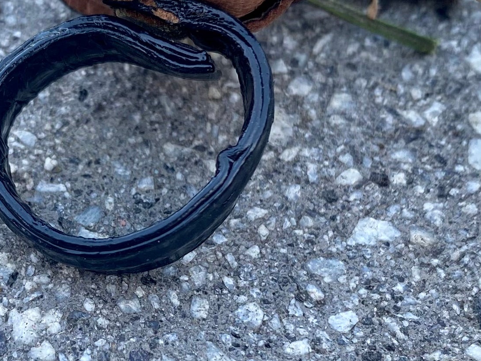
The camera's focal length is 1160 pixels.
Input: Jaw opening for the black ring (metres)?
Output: ~0.023 m
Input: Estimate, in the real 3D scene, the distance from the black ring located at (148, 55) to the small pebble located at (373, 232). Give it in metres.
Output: ~0.024 m
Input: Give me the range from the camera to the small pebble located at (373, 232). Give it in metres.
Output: ~0.093 m
